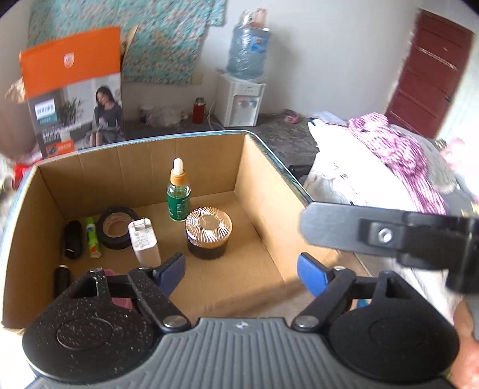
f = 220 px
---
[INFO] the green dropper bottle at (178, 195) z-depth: 0.29m
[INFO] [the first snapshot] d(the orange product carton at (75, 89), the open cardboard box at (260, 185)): 0.88m
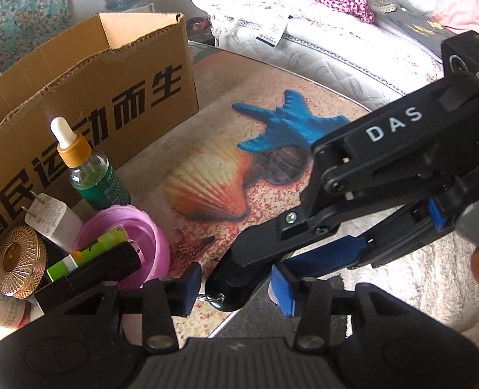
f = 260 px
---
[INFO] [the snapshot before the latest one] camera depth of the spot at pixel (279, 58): 1.50m
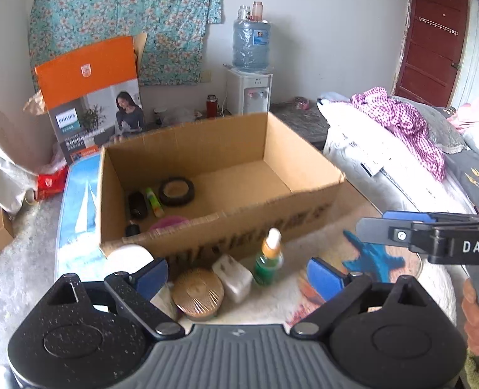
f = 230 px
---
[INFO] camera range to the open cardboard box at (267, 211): 0.26m
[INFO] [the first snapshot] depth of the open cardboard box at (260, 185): 0.30m
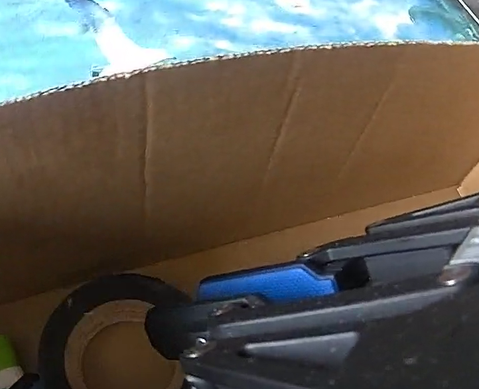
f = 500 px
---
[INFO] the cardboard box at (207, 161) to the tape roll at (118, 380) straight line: 0.09m
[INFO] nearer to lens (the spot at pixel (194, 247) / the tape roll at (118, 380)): the tape roll at (118, 380)
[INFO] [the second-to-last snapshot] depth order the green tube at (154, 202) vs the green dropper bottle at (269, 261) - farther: the green tube
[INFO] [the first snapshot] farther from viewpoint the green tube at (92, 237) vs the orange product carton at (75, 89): the orange product carton
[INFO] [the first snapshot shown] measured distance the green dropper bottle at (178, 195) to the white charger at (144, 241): 0.08m
